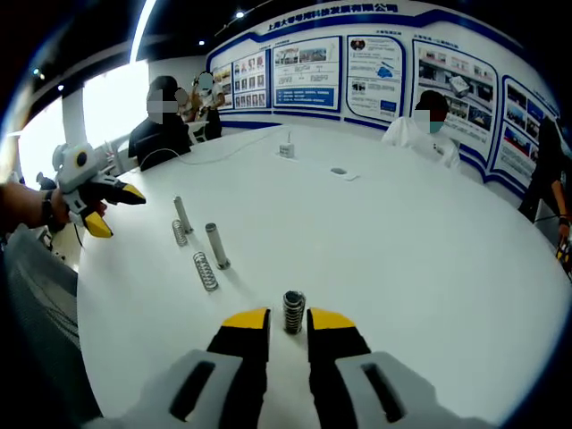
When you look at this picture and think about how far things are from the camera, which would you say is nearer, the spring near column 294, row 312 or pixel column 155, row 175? the spring near column 294, row 312
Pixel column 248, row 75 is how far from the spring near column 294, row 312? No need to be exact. 374 cm
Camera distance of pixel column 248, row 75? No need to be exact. 260 cm
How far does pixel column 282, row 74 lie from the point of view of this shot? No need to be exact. 217 cm
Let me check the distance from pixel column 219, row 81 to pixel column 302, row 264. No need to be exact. 467 cm
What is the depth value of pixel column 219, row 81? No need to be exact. 320 cm
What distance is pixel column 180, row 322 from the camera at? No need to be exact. 14 cm
